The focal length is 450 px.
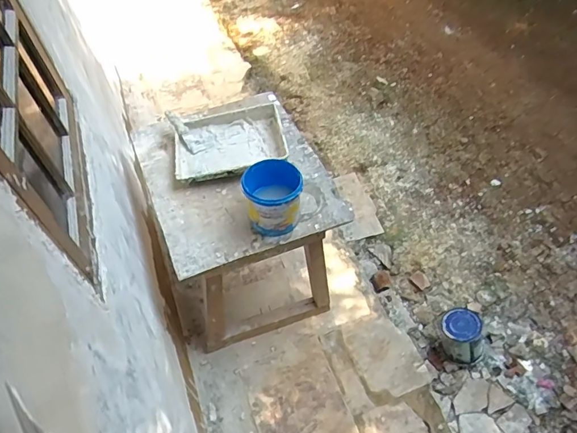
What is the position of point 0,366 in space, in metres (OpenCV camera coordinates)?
(-0.287, 0.150, 0.466)

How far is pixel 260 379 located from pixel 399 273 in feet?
2.62

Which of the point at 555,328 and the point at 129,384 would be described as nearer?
the point at 129,384

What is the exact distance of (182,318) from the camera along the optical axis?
5.521 feet

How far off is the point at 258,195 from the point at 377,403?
2.782 ft

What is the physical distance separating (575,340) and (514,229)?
57.9cm

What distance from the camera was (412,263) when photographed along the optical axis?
2.02 meters

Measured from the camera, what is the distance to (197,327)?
1679 millimetres

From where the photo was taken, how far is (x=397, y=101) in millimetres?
2762

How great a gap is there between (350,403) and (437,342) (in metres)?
0.48

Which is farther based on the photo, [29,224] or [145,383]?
[145,383]

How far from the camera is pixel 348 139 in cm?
256.7

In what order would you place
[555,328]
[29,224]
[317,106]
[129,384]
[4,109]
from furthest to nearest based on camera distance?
[317,106] > [555,328] > [129,384] > [4,109] > [29,224]

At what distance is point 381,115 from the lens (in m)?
2.71

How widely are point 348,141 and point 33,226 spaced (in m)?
2.06

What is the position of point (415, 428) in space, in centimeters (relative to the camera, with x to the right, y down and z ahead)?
(42.0, 69.9, 144.6)

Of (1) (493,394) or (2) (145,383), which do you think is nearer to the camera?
(2) (145,383)

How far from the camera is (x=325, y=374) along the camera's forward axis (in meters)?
1.56

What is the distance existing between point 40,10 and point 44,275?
90.7 centimetres

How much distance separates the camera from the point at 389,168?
2.39 meters

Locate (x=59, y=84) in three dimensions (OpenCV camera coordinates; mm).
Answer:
(-581, -338, 1179)

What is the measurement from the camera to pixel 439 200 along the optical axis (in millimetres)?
2234

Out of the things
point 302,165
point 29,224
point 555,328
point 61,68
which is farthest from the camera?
point 555,328
